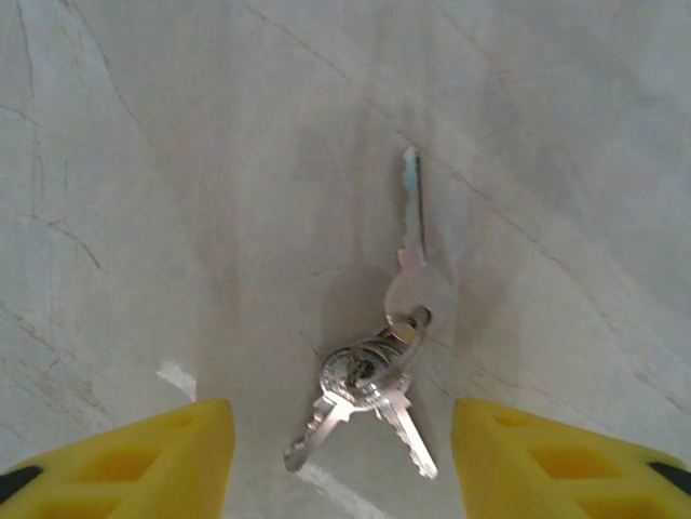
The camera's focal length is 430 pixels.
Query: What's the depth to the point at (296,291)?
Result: approx. 9.5 centimeters
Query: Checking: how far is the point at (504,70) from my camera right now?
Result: approx. 8.3 centimeters
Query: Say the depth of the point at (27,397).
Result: approx. 10.5 centimeters
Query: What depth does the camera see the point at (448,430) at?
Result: approx. 10.1 centimeters
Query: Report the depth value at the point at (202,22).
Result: approx. 8.4 centimeters
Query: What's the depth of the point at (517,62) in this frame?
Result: approx. 8.3 centimeters
